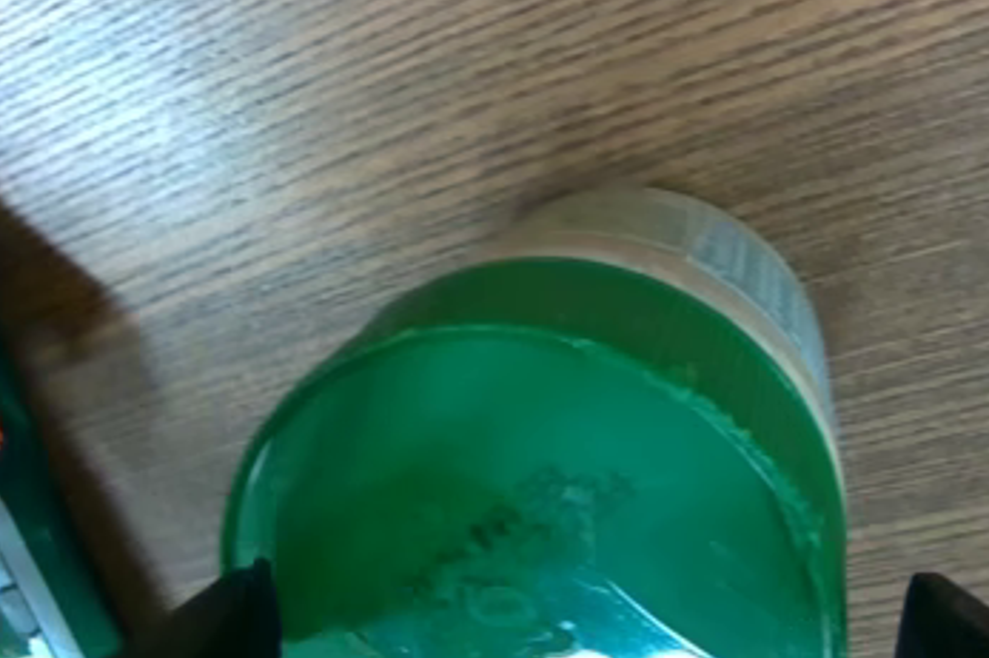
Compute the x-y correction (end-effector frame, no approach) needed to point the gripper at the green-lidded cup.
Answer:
5 millimetres to the left; 16 millimetres up
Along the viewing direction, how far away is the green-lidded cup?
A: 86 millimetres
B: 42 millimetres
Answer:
A
